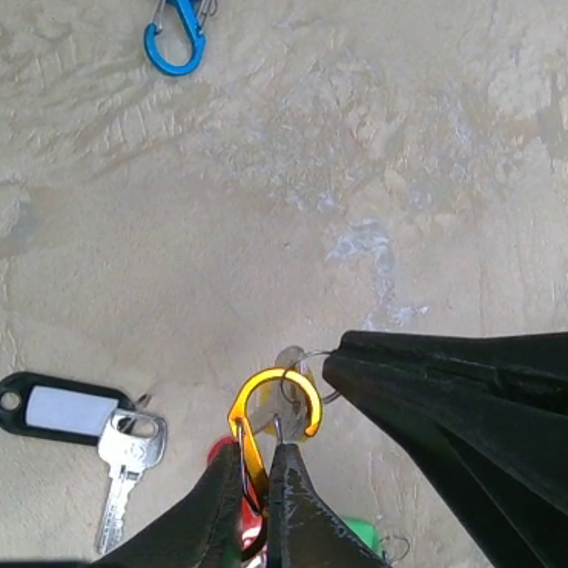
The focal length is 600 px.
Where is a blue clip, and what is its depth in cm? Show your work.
Pixel: (192, 22)
Edge pixels: (151, 22), (202, 33)
Apparent size = sqrt((202 - 151)**2 + (33 - 22)**2) = 52 px
Real size ~ 1.9 cm
Distance = focal length * real size / apparent size = 600 * 1.9 / 52 = 21.9 cm
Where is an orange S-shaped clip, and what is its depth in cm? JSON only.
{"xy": [247, 455], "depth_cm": 13.4}
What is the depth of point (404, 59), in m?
0.270
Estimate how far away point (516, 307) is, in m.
0.296
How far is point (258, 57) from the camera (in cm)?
24.2
